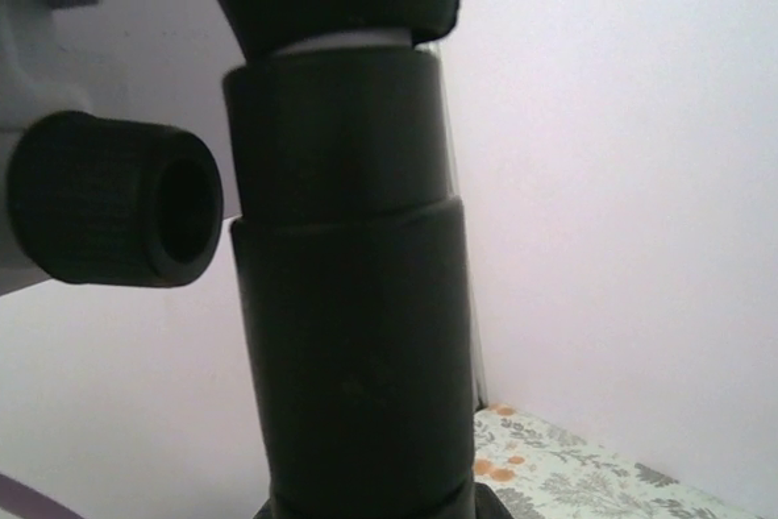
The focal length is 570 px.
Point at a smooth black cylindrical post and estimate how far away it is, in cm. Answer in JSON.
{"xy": [354, 331], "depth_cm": 5.7}
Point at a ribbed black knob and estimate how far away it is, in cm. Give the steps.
Location: (115, 198)
Edge pixels: (110, 284), (118, 120)
Span in the image = √((118 - 110)² + (284 - 120)²) = 164 px
Physical span ≈ 2.3 cm
Distance from the camera = focal length × physical span / span in the image = 570 × 2.3 / 164 = 8.0 cm
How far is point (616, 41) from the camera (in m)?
0.587
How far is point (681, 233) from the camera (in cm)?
59.1
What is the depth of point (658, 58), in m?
0.556
